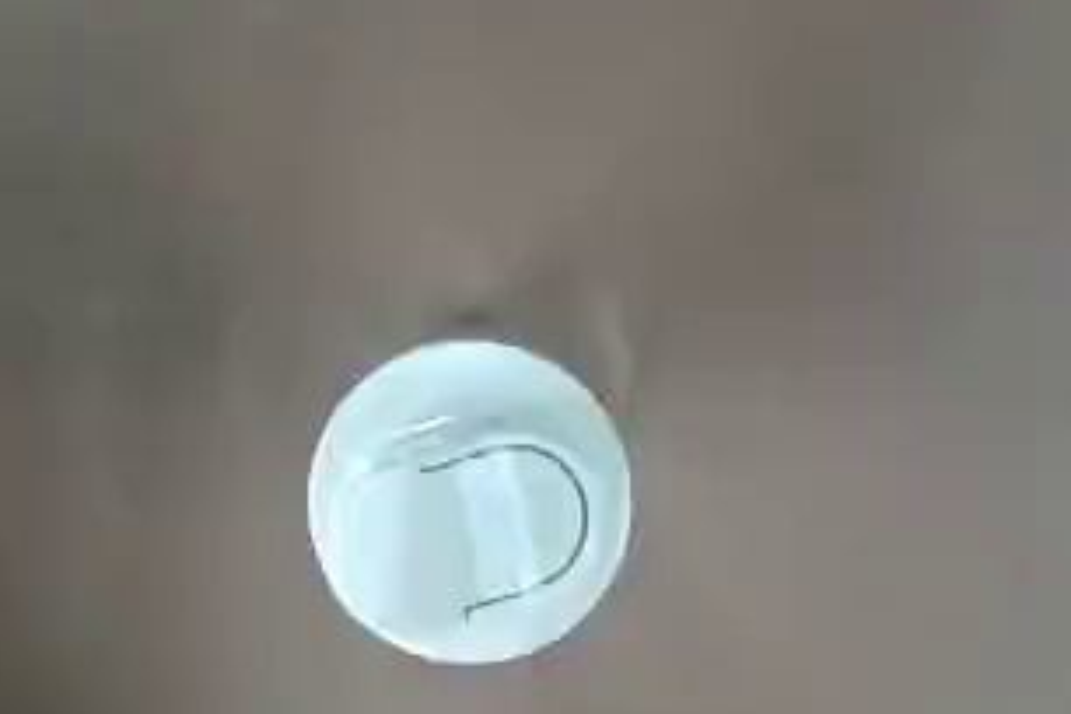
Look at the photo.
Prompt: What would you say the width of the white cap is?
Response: 5.3 centimeters

